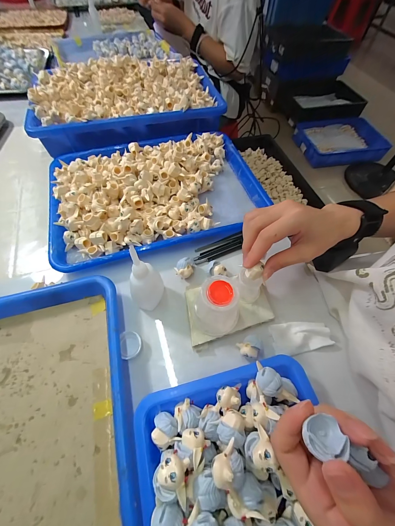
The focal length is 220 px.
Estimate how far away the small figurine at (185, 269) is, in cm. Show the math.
Edges: (184, 257), (184, 279)
True size ≈ 3.0 cm
Size in pixels = 279 - 257 = 22 px
Depth = focal length * true size / size in pixels = 220 * 3.0 / 22 = 30.0 cm
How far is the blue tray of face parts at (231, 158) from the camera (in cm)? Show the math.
Edges: (47, 245), (271, 200)
True size ≈ 37.6 cm
Size in pixels = sqrt((271 - 47)^2 + (245 - 200)^2) = 228 px
Depth = focal length * true size / size in pixels = 220 * 37.6 / 228 = 36.3 cm
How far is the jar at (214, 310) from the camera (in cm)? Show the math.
Edges: (216, 276), (216, 337)
True size ≈ 6.9 cm
Size in pixels = 337 - 276 = 61 px
Depth = focal length * true size / size in pixels = 220 * 6.9 / 61 = 24.9 cm
